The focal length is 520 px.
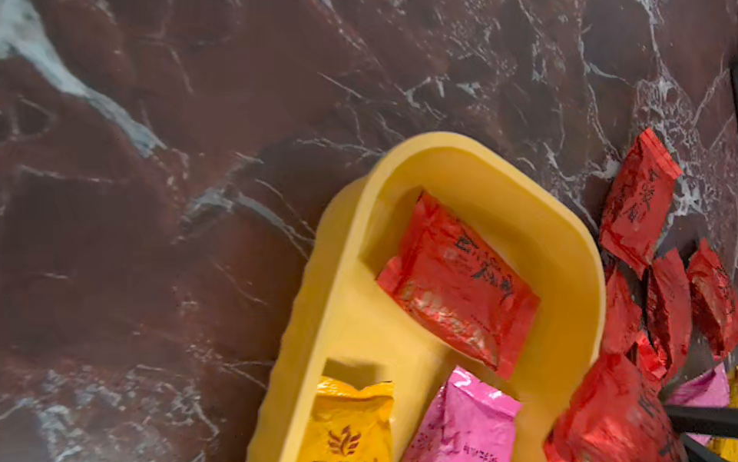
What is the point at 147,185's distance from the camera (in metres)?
0.23

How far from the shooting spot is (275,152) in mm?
257

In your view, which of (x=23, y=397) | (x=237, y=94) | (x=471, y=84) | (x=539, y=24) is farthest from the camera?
(x=539, y=24)

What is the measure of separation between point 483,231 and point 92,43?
18.5cm

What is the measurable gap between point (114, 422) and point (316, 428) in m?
0.07

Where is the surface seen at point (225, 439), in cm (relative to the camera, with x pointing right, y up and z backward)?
(-6.0, -8.7, -23.7)

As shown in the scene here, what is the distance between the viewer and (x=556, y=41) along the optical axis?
1.166 feet

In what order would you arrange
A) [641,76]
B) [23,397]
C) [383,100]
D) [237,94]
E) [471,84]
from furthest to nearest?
[641,76], [471,84], [383,100], [237,94], [23,397]

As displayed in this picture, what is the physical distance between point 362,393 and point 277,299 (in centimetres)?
5.7

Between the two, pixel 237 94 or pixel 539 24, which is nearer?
pixel 237 94

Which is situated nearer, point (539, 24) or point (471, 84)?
point (471, 84)

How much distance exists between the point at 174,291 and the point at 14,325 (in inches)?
1.95

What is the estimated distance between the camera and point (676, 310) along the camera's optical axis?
38.2 centimetres

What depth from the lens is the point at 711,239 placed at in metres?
0.46

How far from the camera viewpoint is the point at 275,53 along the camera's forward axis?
10.25 inches

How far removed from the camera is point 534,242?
0.29 meters

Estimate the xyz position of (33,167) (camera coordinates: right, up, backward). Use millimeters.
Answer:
(-111, 17, -216)

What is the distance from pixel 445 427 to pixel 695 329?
0.34 m

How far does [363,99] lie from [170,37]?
0.09 meters

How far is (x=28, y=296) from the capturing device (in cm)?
21.2

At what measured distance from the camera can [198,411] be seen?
0.23 metres

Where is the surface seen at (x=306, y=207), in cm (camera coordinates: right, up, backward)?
(-2.6, 0.8, -26.2)

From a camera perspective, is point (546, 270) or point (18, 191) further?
point (546, 270)
